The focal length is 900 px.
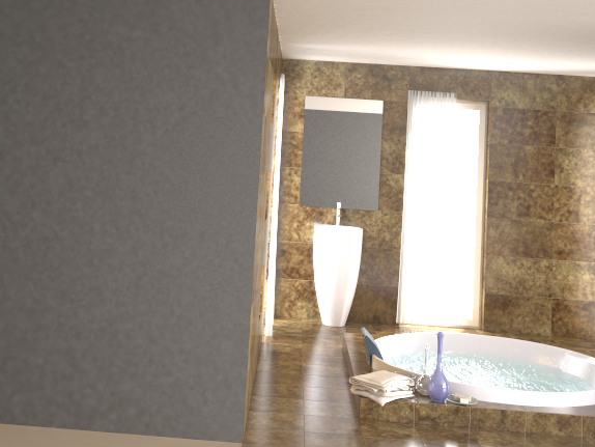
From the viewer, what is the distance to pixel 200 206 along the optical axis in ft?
16.7

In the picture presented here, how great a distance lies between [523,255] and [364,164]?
68.7 inches

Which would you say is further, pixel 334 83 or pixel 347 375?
pixel 334 83

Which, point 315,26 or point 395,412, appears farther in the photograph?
point 315,26

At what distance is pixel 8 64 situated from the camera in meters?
5.02

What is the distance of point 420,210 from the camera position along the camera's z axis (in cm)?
887

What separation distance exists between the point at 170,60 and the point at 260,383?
8.18 feet

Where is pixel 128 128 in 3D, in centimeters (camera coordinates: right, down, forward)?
(-96, -53, 505)

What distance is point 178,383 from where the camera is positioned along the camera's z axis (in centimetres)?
516

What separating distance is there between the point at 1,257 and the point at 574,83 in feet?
19.5

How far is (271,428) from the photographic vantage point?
5.47 metres

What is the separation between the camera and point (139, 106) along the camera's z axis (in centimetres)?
504

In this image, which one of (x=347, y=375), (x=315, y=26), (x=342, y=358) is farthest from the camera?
(x=342, y=358)

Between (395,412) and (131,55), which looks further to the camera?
(395,412)

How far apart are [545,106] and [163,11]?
4997 millimetres

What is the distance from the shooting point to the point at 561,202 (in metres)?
8.91

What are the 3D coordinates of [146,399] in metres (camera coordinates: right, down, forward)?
(-0.83, 0.94, 5.17)

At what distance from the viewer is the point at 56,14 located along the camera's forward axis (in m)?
5.00

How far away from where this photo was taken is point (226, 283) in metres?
5.12

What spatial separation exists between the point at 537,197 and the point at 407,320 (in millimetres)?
1724

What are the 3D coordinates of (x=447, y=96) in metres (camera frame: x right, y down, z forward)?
(1.47, -1.24, 8.80)

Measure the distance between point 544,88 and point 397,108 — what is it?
1.45 m

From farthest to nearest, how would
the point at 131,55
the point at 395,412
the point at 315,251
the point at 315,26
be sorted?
1. the point at 315,251
2. the point at 315,26
3. the point at 395,412
4. the point at 131,55
